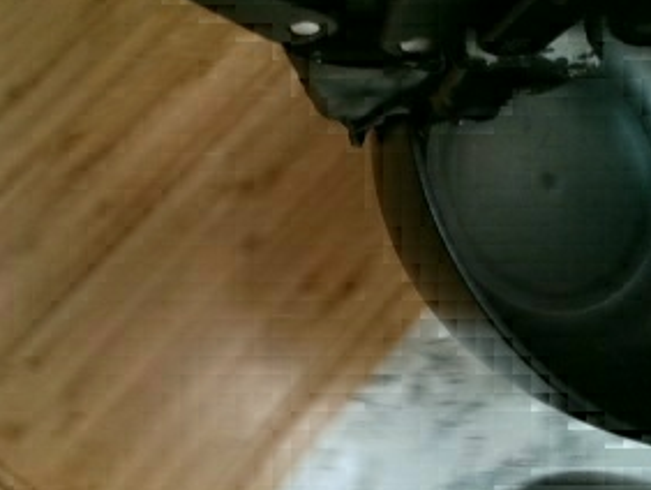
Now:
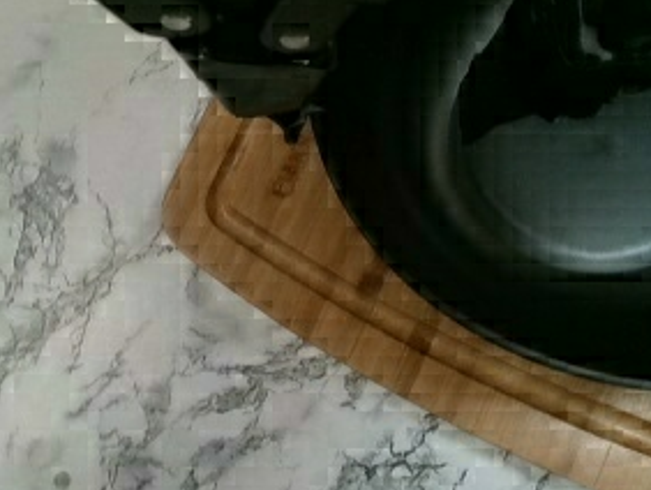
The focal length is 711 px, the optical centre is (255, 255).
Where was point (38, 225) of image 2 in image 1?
out of view
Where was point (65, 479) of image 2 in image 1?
out of view
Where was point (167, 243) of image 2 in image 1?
out of view
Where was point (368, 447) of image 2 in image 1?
out of view
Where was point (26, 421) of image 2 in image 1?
out of view
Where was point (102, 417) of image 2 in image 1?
out of view
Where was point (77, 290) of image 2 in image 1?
out of view
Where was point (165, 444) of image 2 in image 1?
out of view
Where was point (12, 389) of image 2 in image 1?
out of view
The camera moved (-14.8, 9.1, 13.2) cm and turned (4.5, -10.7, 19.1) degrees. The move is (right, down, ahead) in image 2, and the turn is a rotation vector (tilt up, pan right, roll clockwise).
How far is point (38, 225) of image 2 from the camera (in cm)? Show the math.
Same point in image 1: out of view, so can't triangulate
Estimated depth: about 29.2 cm
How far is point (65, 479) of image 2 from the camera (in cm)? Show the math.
Same point in image 1: out of view, so can't triangulate
Estimated depth: about 26.6 cm
